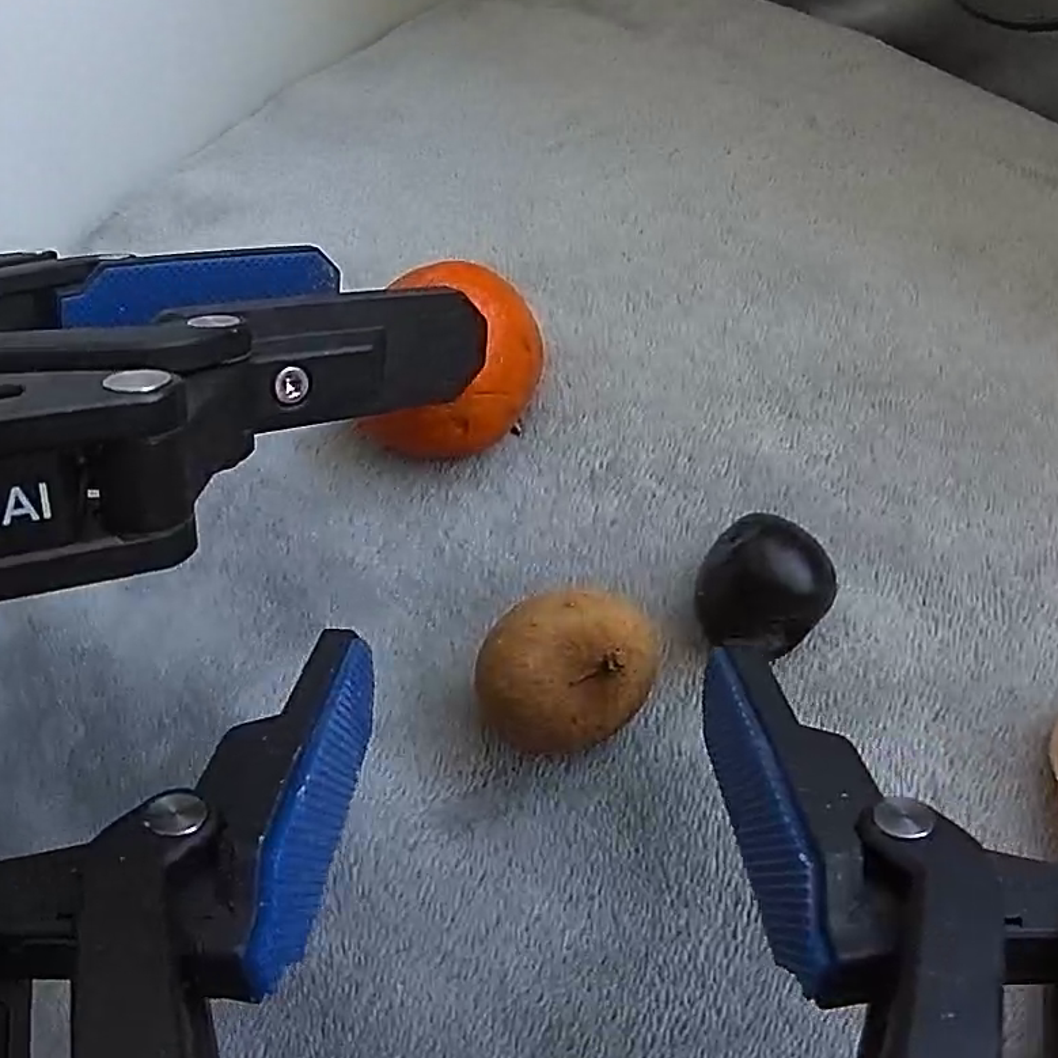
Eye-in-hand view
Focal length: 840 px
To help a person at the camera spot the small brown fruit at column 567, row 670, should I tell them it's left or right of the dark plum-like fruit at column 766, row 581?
left
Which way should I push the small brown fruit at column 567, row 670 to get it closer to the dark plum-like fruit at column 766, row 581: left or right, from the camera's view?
right
